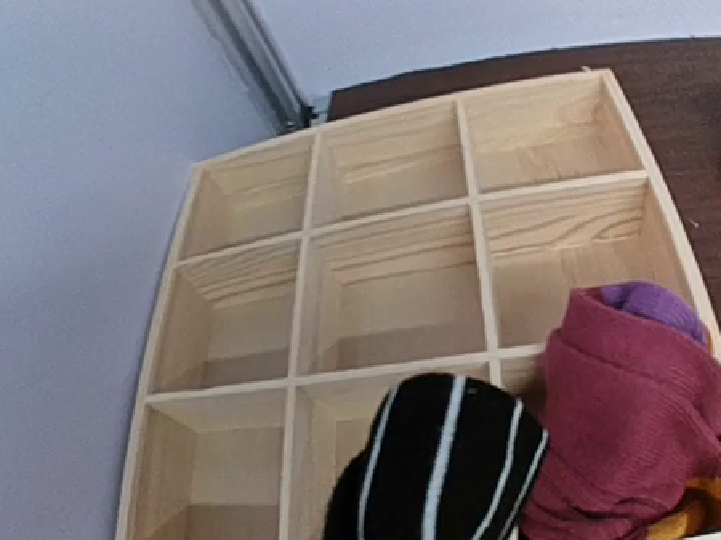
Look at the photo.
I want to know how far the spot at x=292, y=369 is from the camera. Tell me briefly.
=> I'd estimate 23.5 cm.
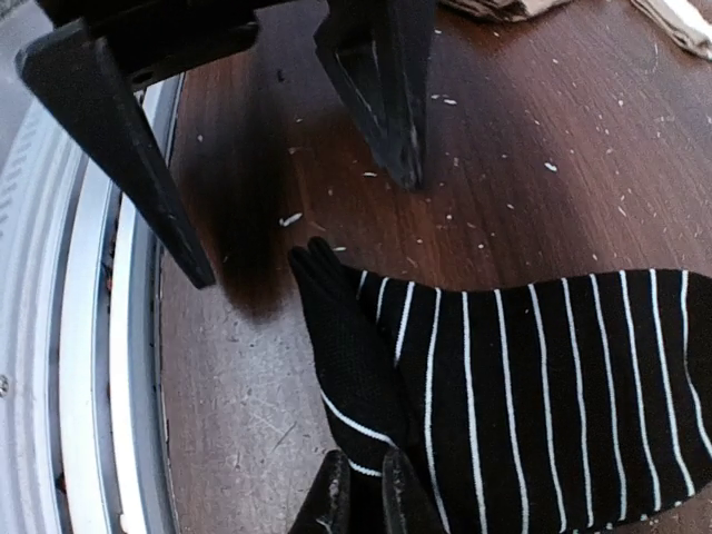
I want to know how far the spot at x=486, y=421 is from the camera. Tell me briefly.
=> I'd estimate 9.8 cm.
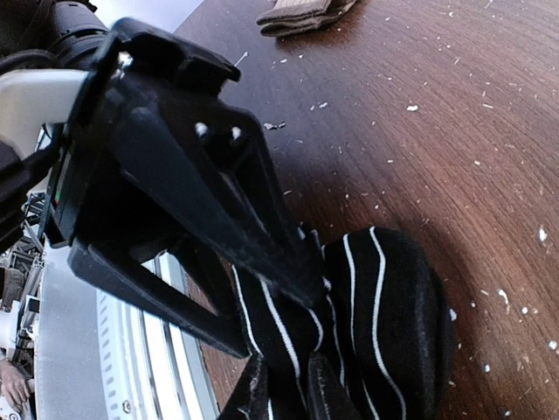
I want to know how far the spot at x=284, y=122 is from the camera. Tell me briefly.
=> I'd estimate 16.5 cm.
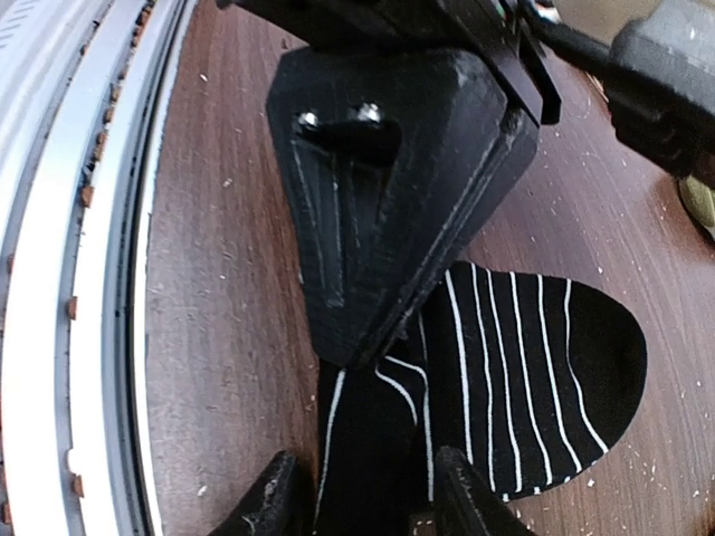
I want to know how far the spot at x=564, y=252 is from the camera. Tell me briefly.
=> I'd estimate 16.2 cm.
